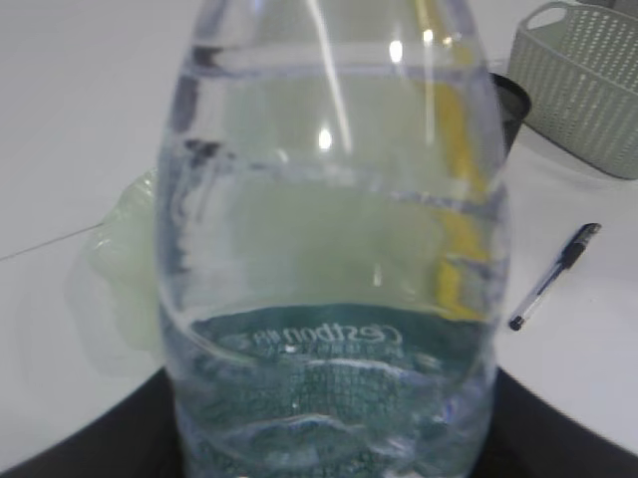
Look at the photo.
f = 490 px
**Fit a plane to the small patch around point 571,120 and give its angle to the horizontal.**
Roughly 80 deg.

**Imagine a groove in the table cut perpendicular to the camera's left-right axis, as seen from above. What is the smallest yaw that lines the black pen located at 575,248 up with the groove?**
Roughly 40 deg.

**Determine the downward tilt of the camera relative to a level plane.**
Roughly 48 deg.

